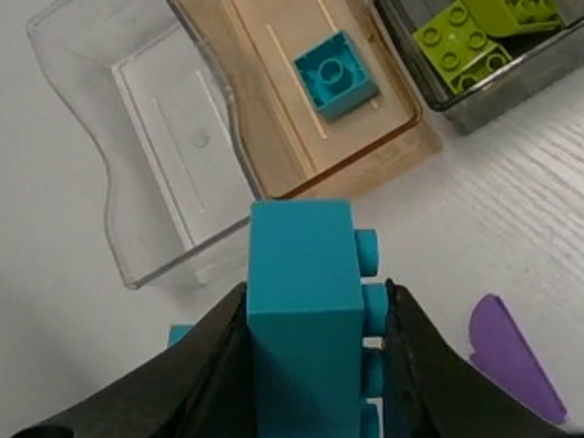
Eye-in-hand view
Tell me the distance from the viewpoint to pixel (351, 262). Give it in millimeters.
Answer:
It's about 130 mm away.
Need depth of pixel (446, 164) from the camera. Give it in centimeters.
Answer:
It's about 37.3 cm away.
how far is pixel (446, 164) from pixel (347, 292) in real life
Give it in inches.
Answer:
Close to 10.3 in.
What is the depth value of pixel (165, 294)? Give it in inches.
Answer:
16.7 in, roughly.
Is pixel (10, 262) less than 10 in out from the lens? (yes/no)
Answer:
No
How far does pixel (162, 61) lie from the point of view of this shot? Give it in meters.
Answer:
0.447 m, roughly.
